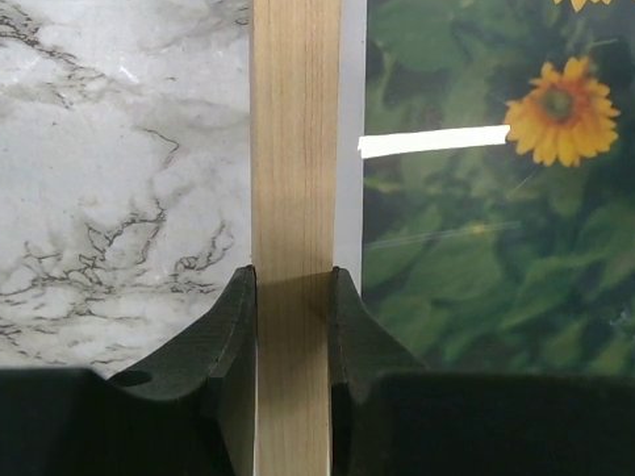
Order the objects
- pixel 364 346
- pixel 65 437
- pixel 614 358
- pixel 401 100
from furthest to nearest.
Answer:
pixel 614 358 → pixel 401 100 → pixel 364 346 → pixel 65 437

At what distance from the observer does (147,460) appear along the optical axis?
0.129 ft

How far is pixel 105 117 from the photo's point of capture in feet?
0.624

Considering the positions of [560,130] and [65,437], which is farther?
[560,130]

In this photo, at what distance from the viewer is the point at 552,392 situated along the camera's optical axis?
0.110 feet

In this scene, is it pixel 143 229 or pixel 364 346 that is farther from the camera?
pixel 143 229

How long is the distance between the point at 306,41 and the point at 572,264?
5.96 inches

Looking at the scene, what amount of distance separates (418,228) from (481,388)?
0.545ft

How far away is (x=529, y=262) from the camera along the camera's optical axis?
0.208 metres

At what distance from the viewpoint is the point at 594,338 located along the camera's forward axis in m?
0.225

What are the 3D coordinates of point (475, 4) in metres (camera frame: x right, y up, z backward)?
(0.053, 0.079, -0.170)

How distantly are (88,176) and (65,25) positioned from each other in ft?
0.180

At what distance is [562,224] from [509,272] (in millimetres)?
28

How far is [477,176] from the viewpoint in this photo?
19.2 cm

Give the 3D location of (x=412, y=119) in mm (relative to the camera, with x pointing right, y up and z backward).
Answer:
(34, 42, -181)

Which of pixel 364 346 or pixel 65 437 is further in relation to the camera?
pixel 364 346

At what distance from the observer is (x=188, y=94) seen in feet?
0.627

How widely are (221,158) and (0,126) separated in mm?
81

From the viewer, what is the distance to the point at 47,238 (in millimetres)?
199

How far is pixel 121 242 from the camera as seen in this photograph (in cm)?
20.3

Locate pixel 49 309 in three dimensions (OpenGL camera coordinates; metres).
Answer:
(-0.107, -0.029, -0.207)

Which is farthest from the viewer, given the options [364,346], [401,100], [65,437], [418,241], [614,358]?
[614,358]

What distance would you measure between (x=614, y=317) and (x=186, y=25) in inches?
8.39
